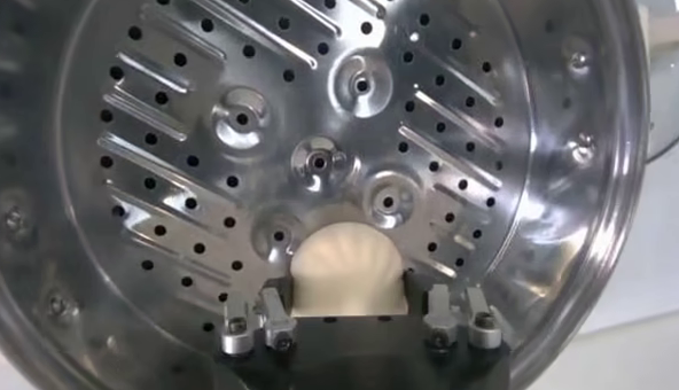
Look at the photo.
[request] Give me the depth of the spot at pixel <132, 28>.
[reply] around 19.3 centimeters
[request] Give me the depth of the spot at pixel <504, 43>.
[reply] around 22.4 centimeters
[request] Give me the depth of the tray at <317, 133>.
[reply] around 21.9 centimeters
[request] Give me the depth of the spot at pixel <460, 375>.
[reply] around 12.8 centimeters
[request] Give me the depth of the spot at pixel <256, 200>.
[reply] around 22.1 centimeters
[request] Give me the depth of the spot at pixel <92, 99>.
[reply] around 19.2 centimeters
